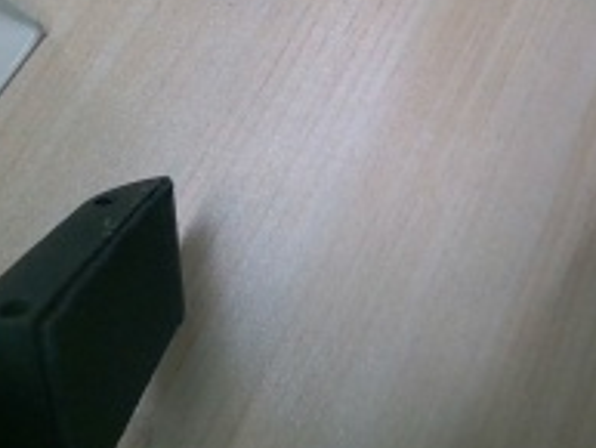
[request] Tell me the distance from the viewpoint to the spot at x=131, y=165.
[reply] 11.5 centimetres
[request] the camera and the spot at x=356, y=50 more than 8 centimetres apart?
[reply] yes
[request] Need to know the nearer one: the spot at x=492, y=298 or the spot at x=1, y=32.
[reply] the spot at x=492, y=298
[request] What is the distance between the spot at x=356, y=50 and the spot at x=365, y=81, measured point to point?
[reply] 0.6 centimetres
